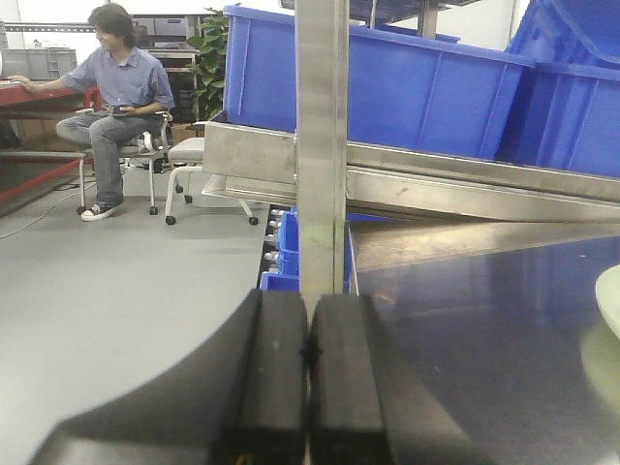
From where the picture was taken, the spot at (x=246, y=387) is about 8 centimetres away.
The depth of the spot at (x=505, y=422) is 28 centimetres.
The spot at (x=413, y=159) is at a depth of 66 centimetres.
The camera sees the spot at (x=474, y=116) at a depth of 75 centimetres.
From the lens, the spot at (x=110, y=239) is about 272 centimetres away.
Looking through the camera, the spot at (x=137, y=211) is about 318 centimetres away.
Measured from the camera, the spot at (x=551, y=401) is 30 centimetres away.
